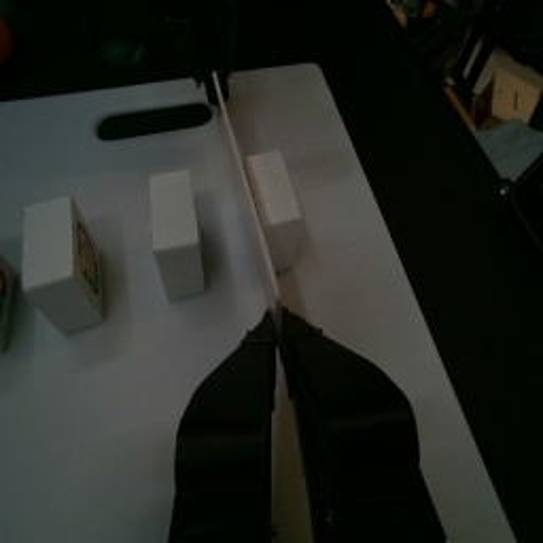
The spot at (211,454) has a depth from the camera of seven centimetres.
